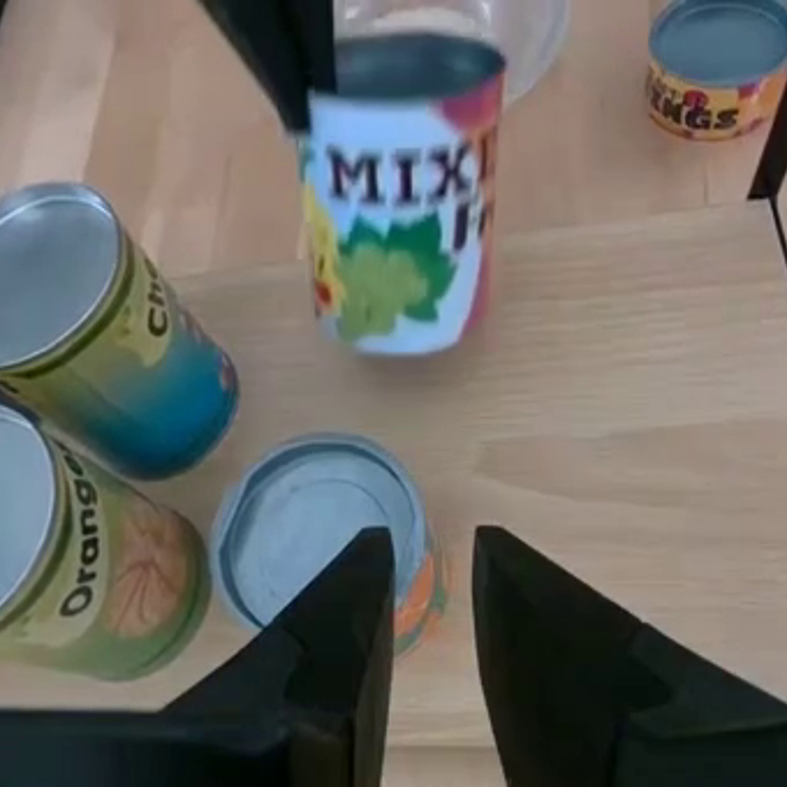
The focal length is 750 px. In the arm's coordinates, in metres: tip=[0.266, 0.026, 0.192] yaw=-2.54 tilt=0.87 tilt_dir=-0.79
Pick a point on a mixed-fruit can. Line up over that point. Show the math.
Mixed-fruit can: at (401, 209)
Going straight down, the gripper lands at: (502, 724)
Gap right in the image ≈ -0.010 m
Gap up in the image ≈ 0.126 m
Image right, in the arm's axes = (cos(yaw), sin(yaw)) = (cos(-2.54), sin(-2.54)) = (-0.824, -0.566)
Image up, in the arm's axes = (-sin(yaw), cos(yaw)) = (0.566, -0.824)
Move = gap right × image right + gap up × image up = -0.010 × (-0.824, -0.566) + 0.126 × (0.566, -0.824) = (0.080, -0.098) m
New position = tip + move = (0.266, 0.026) + (0.080, -0.098) = (0.346, -0.072) m
Length of the move = √(0.080² + (-0.098)²) = 0.127 m
Lined up already (within 0.02 m)? 0.127 ≥ 0.02, so no
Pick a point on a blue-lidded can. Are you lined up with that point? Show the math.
Blue-lidded can: at (315, 538)
Going straight down, the gripper lands at: (502, 724)
Gap right in the image ≈ -0.047 m
Gap up in the image ≈ 0.044 m
Image right, in the arm's axes = (cos(yaw), sin(yaw)) = (cos(-2.54), sin(-2.54)) = (-0.824, -0.566)
Image up, in the arm's axes = (-sin(yaw), cos(yaw)) = (0.566, -0.824)
Move = gap right × image right + gap up × image up = -0.047 × (-0.824, -0.566) + 0.044 × (0.566, -0.824) = (0.064, -0.010) m
New position = tip + move = (0.266, 0.026) + (0.064, -0.010) = (0.330, 0.016) m
Length of the move = √(0.064² + (-0.010)²) = 0.065 m
Lined up (within 0.02 m)? 0.065 ≥ 0.02, so no
